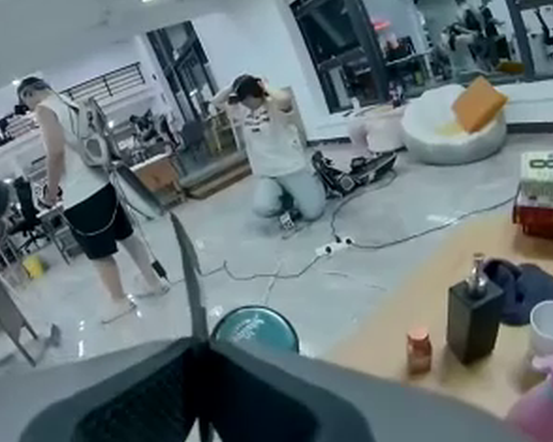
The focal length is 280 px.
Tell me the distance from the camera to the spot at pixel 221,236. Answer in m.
Somewhere near 2.47m.
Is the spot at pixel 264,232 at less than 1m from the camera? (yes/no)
No
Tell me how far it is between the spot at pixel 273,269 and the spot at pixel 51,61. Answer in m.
roughly 3.70m
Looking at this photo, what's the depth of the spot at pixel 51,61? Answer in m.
About 2.54m.
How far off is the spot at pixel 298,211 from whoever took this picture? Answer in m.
The spot at pixel 298,211 sits about 2.24m away.
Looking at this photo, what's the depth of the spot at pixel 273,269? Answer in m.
About 1.74m from the camera.
